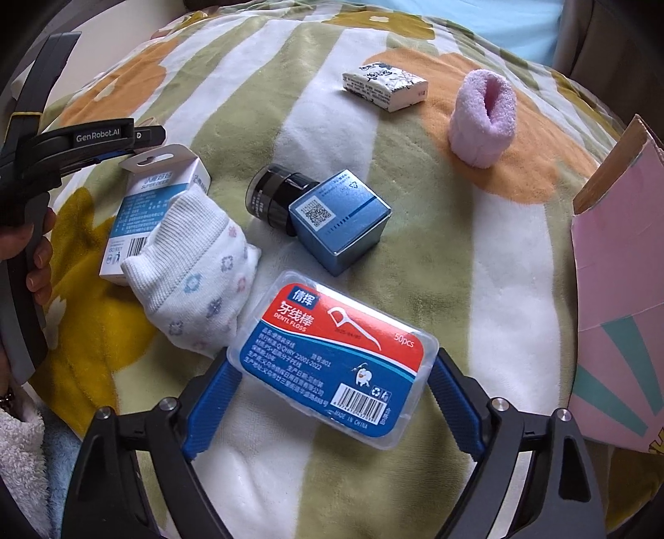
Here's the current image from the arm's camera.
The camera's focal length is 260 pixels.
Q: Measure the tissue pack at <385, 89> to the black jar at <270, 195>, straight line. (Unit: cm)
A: 12.7 centimeters
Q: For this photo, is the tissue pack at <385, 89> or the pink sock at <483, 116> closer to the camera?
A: The pink sock
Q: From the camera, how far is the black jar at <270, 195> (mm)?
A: 126 millimeters
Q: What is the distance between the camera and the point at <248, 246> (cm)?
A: 13.4 centimeters
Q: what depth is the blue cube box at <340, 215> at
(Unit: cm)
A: 11.5 centimeters
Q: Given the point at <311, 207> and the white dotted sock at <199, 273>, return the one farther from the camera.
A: The point at <311, 207>
